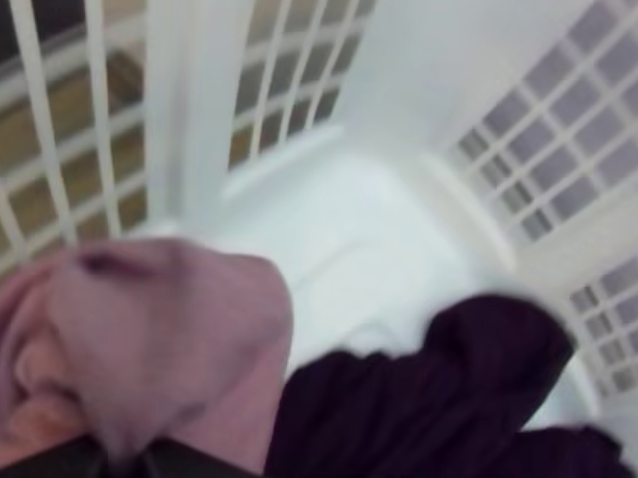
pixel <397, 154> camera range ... 32.6 centimeters.
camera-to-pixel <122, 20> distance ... 13.6 centimeters.
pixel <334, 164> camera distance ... 31.7 centimeters.
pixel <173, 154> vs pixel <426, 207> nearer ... Pixel <173, 154>.
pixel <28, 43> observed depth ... 11.4 centimeters.
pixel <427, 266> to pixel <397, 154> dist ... 7.0 centimeters.
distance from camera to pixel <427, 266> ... 31.2 centimeters.
